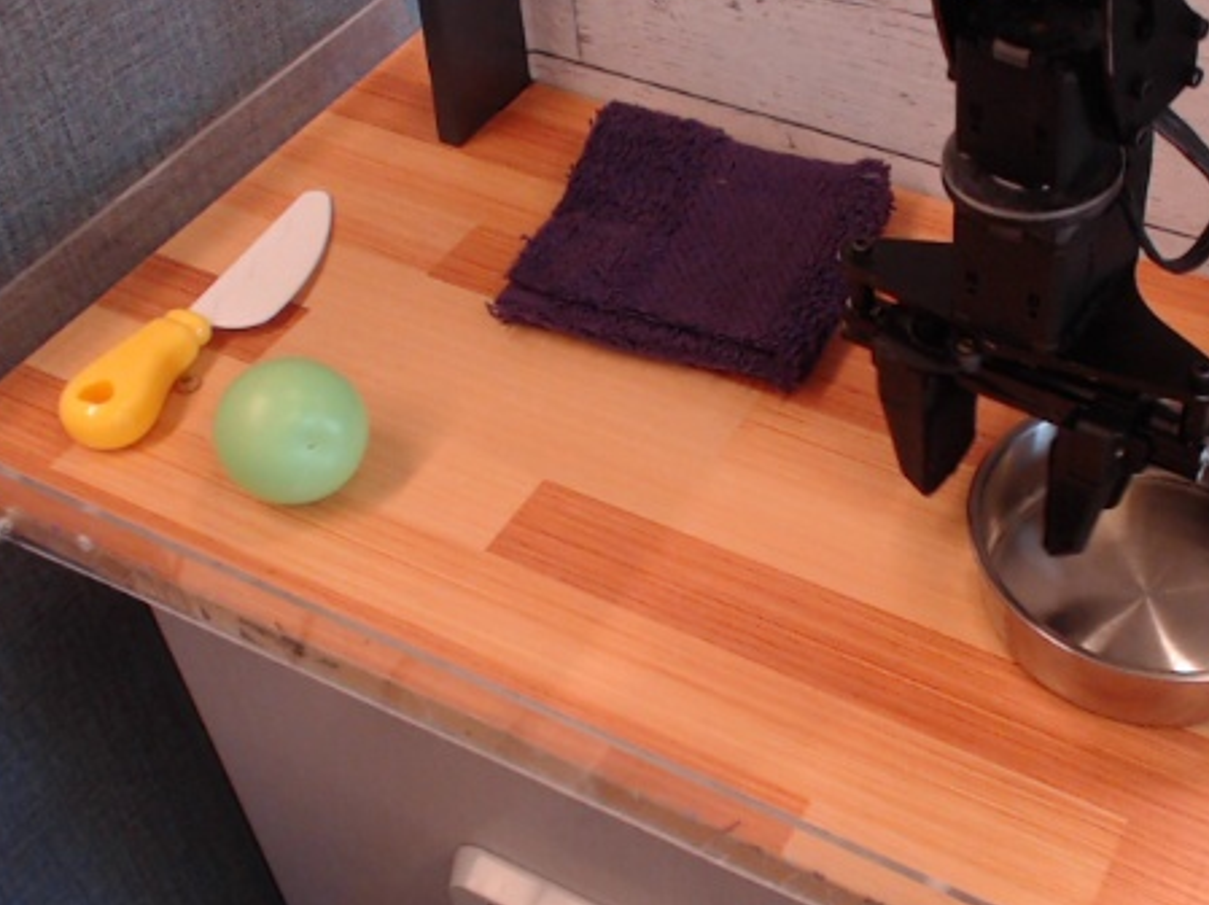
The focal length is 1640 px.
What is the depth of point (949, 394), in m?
0.43
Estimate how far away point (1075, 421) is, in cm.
39.2
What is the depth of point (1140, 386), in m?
0.38
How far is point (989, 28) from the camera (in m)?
0.34
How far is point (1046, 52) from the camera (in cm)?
32.9
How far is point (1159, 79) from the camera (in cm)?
34.3
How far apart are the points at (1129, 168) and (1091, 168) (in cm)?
2.5
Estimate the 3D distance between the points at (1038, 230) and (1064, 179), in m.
0.01
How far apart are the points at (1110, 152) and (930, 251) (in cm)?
6.4
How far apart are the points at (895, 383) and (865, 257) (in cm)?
3.3
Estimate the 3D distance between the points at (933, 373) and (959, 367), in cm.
0.7
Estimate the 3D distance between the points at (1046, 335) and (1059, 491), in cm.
4.7
